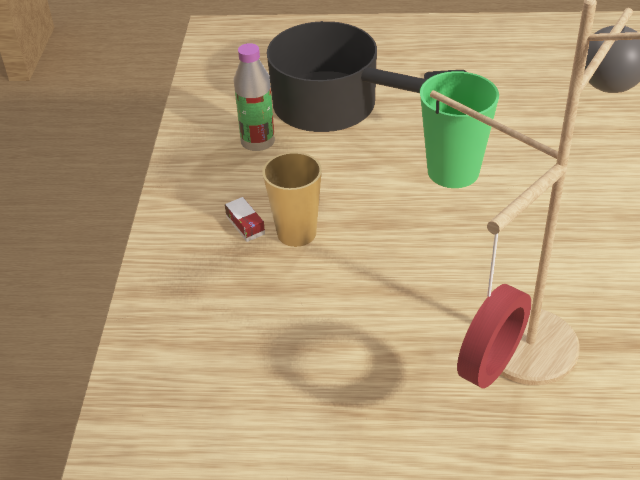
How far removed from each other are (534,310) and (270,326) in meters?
0.322

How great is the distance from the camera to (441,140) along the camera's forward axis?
3.407 ft

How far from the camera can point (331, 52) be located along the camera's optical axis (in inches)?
61.26

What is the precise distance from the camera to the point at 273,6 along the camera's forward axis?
3.567 m

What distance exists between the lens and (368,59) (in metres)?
1.513

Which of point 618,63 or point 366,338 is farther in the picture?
point 366,338

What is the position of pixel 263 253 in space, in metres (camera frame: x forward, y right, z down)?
(1.276, -0.076, 0.018)

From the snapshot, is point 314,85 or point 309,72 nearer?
point 314,85

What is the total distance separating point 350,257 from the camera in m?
1.264

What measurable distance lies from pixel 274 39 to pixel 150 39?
205.6 centimetres

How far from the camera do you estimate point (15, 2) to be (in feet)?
10.261

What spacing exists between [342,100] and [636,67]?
1.898 ft

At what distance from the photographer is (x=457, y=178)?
3.529 ft

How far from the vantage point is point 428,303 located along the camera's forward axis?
1.199m

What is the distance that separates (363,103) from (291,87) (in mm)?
117

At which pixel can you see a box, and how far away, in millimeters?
(245, 219), 1289 millimeters

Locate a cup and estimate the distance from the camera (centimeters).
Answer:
(294, 202), 121.7 centimeters

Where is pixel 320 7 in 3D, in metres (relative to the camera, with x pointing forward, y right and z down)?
(3.549, 0.002, -0.867)

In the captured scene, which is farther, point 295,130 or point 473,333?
point 295,130
